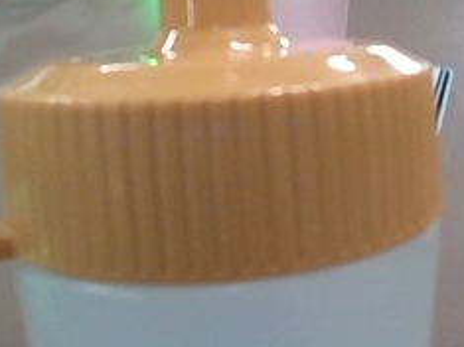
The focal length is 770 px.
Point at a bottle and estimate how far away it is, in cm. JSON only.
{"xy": [232, 336], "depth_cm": 7.6}
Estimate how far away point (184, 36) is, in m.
0.089
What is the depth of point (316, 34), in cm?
54.2
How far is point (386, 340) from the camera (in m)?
0.085
